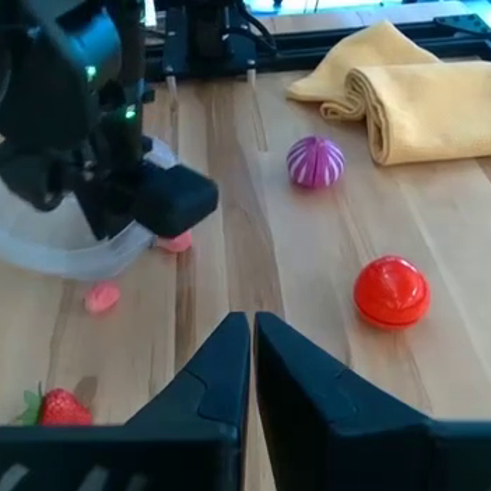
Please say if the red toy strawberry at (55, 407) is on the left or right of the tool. Left.
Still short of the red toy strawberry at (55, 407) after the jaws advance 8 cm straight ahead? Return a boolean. True
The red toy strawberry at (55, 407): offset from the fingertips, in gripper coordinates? Left: 11.5 cm, down: 14.6 cm and forward: 15.0 cm.
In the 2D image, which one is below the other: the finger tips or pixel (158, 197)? The finger tips.
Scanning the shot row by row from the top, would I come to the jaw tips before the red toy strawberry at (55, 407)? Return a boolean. True.
